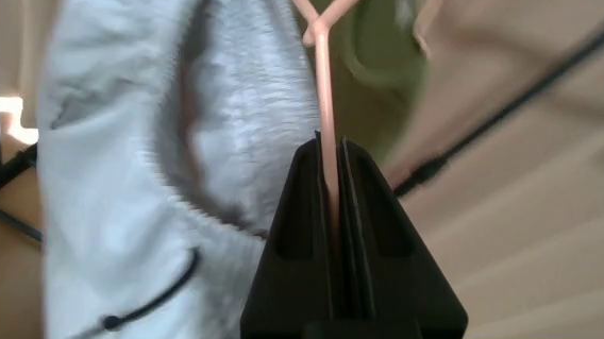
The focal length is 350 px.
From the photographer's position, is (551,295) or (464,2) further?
(551,295)

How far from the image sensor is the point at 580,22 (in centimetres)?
47.4

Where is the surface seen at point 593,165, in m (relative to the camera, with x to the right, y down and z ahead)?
(0.565, -0.008, 0.649)

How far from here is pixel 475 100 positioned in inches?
23.61

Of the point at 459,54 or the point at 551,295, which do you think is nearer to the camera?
the point at 459,54

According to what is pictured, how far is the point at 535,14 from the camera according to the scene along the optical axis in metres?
0.477

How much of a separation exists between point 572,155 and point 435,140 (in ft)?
0.849

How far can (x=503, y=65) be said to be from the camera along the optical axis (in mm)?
543

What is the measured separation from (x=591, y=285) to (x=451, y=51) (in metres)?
0.661

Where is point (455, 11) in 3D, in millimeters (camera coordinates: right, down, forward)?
(226, -233, 495)

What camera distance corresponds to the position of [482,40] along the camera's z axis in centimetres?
52.0

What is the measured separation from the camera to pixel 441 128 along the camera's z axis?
2.155 ft

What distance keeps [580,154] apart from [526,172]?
94 mm

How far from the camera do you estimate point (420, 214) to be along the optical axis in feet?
2.797

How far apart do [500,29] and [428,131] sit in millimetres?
223

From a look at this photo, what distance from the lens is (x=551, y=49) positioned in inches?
19.95

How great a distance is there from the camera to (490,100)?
59.3 cm

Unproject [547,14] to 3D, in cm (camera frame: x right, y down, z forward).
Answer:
(34.8, -22.0, 47.4)

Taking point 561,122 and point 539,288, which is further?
point 539,288

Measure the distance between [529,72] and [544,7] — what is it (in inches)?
4.06

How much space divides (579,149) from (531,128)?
0.356 ft
